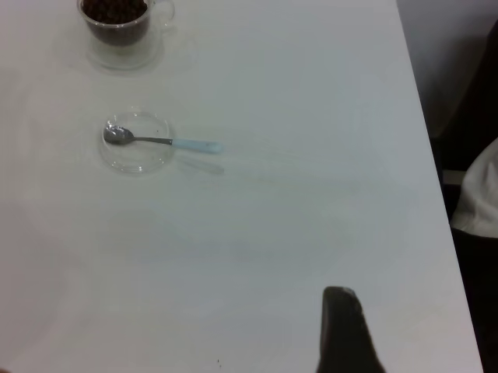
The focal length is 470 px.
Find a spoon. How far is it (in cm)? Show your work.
Position in the image: (117, 135)
Edge pixels: (104, 133), (220, 152)
Apparent size = sqrt((220 - 104)^2 + (152 - 133)^2) = 118 px
Physical size ≈ 13.7 cm
Distance = focal length * physical size / apparent size = 470 * 13.7 / 118 = 54.6 cm
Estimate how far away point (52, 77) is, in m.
0.593
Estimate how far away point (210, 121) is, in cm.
58.0
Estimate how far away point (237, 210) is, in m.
0.521
